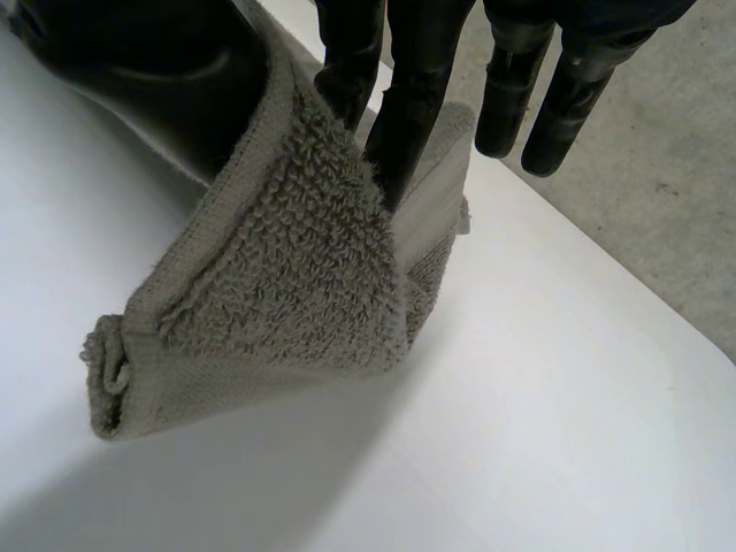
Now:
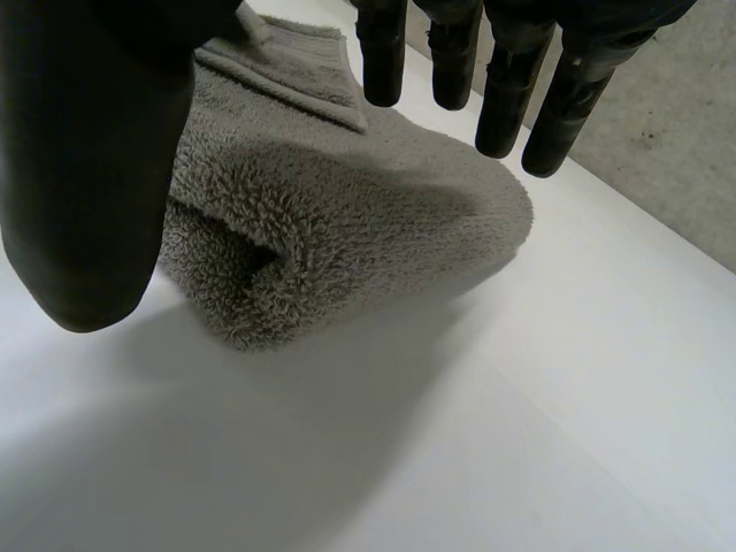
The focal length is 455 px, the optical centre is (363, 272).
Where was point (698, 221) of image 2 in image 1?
[564, 190]
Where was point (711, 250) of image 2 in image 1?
[574, 216]
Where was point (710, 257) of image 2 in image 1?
[572, 223]
